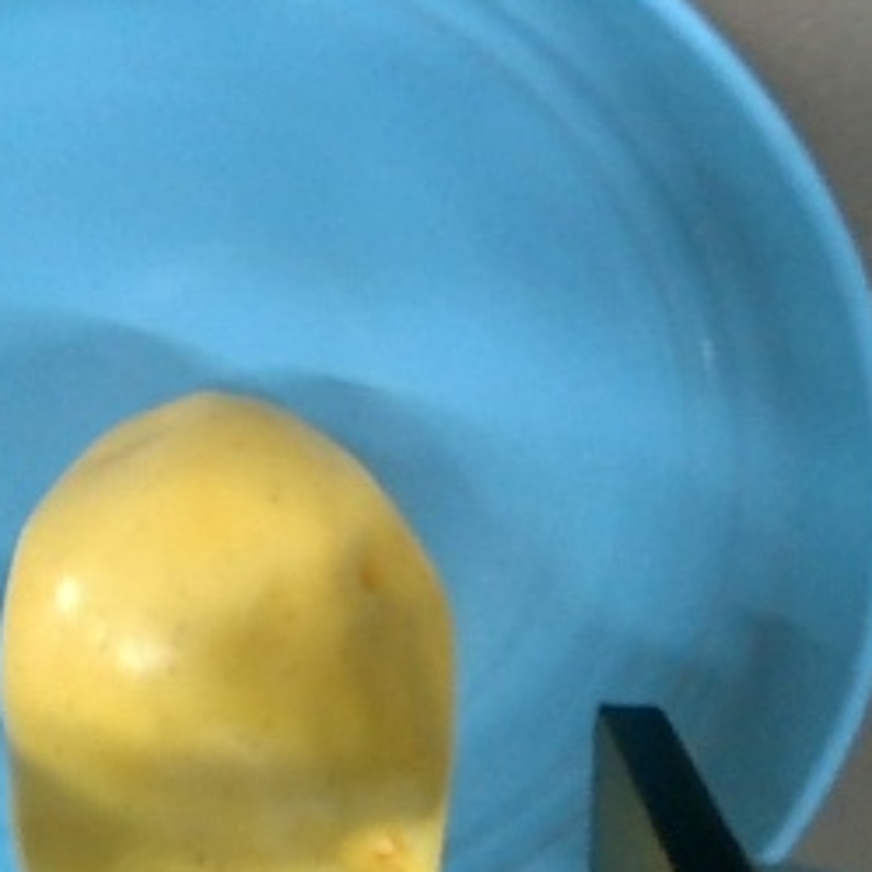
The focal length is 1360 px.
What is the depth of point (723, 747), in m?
0.179
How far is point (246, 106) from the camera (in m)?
0.167
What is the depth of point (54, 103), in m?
0.168
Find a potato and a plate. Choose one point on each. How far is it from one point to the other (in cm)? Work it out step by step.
Potato: at (222, 765), depth ≈ 14.0 cm
Plate: at (117, 169), depth ≈ 17.1 cm
Offset in the image plane ≈ 6.5 cm
Depth offset = 17.1 - 14.0 = 3.1 cm
Distance = √(offset in the image plane² + depth offset²) = √(6.5² + 3.1²) = 7.2 cm
